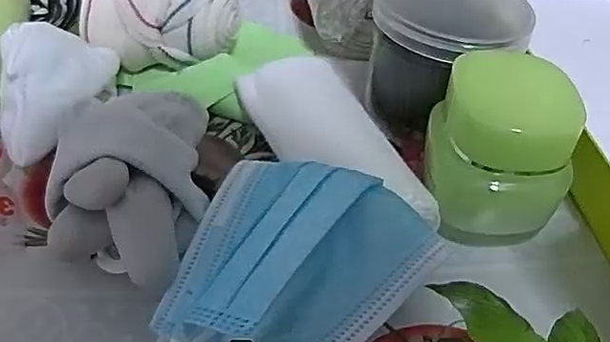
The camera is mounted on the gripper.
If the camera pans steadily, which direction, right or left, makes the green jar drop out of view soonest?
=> left
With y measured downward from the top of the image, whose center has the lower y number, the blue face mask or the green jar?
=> the green jar
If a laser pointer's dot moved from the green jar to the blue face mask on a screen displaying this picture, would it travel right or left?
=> left
